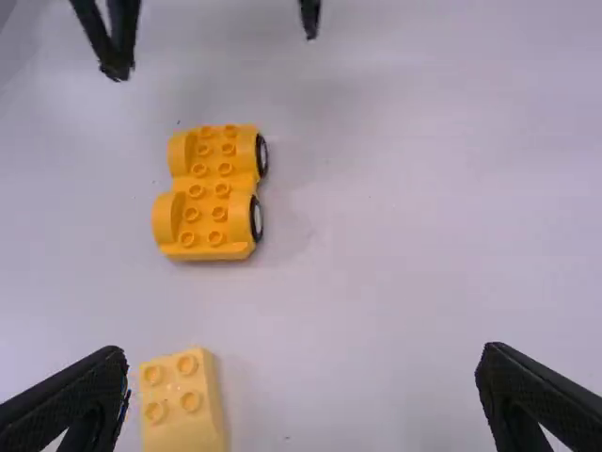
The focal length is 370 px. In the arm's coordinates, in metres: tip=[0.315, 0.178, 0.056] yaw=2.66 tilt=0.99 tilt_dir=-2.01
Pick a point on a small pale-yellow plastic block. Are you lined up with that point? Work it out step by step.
Small pale-yellow plastic block: pixel (182, 418)
Spot straight below the gripper: (318, 404)
Offset right in the image: about -0.059 m
Offset up in the image: about -0.007 m
Image right, in the arm's axes = (cos(yaw), sin(yaw)) = (cos(2.66), sin(2.66)) = (-0.886, 0.463)
Image up, in the arm's axes = (-sin(yaw), cos(yaw)) = (-0.463, -0.886)
Move = offset right * image right + offset up * image up = -0.059 * (-0.886, 0.463) + (-0.007) * (-0.463, -0.886) = (0.056, -0.021) m
Target = tip + move = (0.315, 0.178) + (0.056, -0.021) = (0.371, 0.157) m
Distance to move = sqrt(0.056^2 + (-0.021)^2) = 0.060 m
Lined up (within 0.02 m)? 0.060 >= 0.02, so no
